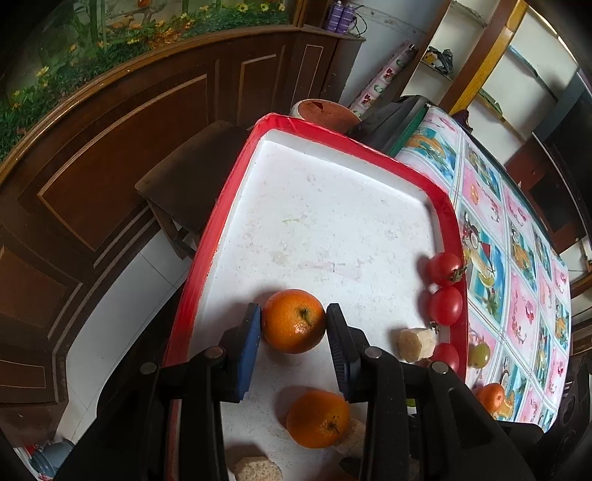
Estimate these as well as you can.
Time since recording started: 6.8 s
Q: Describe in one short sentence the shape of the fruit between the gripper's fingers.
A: The fruit between the fingers is round.
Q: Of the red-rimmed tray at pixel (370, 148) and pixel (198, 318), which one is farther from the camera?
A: red-rimmed tray at pixel (370, 148)
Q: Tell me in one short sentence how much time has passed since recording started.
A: 6.8 s have passed since recording started.
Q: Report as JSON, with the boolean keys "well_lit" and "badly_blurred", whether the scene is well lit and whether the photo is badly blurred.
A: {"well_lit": true, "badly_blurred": false}
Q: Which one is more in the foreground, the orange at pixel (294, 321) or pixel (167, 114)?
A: orange at pixel (294, 321)
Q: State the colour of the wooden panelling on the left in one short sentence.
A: The wooden panelling is dark brown.
